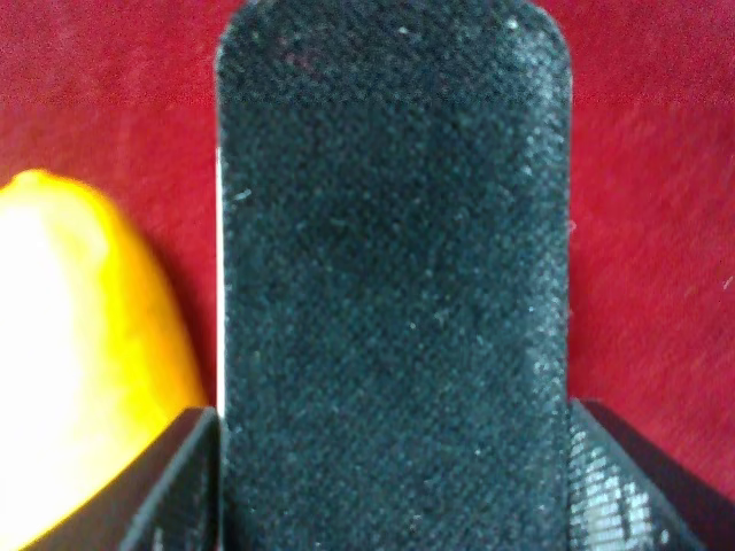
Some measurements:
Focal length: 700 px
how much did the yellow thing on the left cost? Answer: Can't tell its price from a photo.
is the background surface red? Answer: Yes, it's red.
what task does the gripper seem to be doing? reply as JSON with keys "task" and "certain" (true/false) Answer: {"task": "possibly gripping or reaching for the dark fuzzy rounded piece in front of it", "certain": false}
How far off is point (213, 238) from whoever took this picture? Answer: 20.4 centimeters.
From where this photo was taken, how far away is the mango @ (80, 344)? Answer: 15.9 centimeters.
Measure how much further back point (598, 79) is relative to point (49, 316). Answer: 4.4 centimeters.
